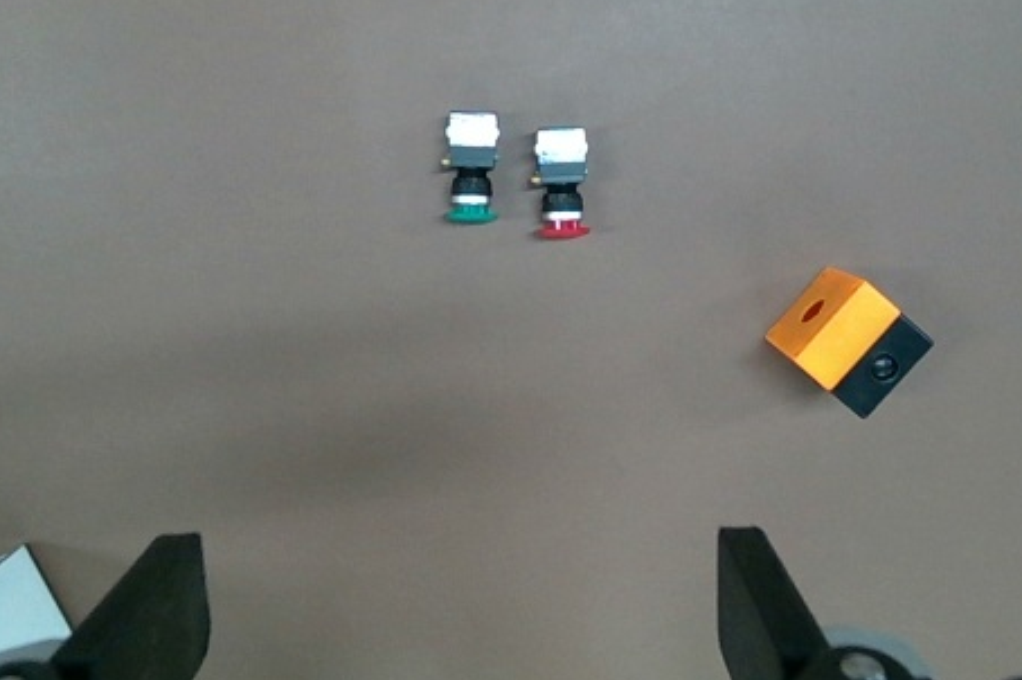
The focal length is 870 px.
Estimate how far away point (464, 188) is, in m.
0.62
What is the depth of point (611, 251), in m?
0.65
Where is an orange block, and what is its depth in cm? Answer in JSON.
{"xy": [827, 332], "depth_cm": 57.8}
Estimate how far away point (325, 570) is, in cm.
67.2
